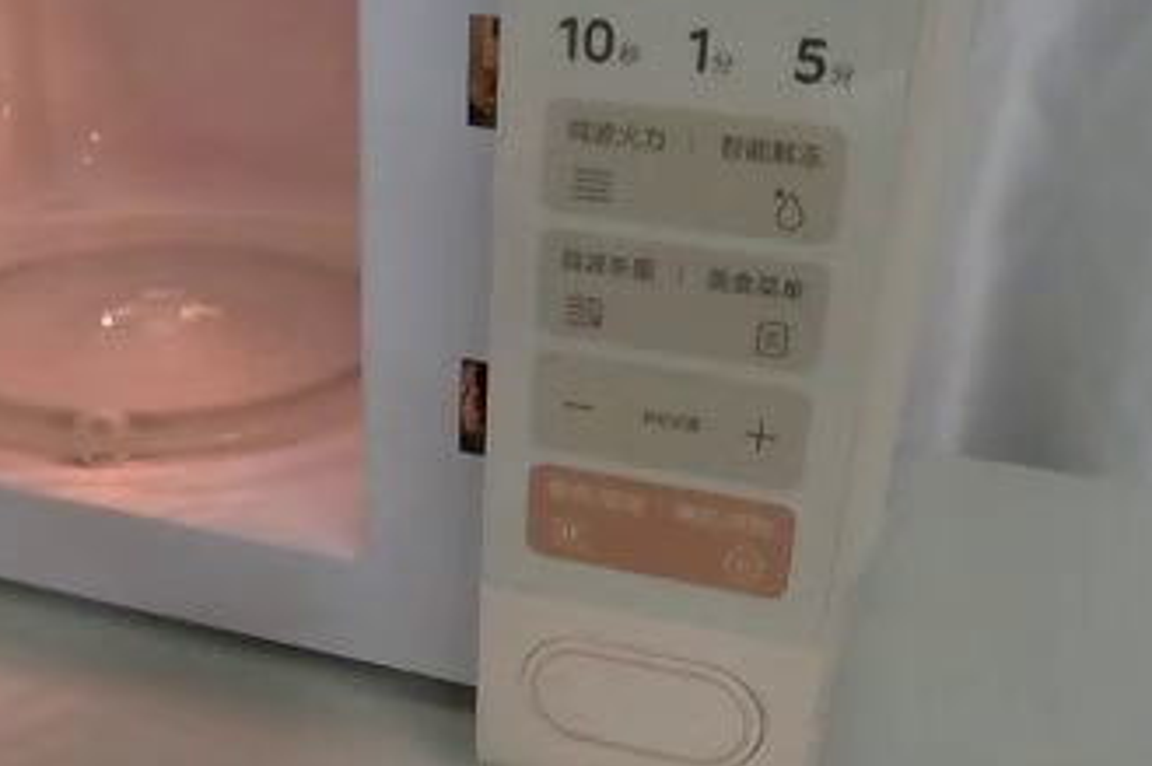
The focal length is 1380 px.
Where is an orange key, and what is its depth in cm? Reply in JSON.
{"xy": [663, 536], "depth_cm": 30.2}
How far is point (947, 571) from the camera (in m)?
0.465
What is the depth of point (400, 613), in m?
0.362
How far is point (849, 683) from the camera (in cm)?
40.7
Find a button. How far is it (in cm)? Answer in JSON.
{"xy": [642, 697], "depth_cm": 32.2}
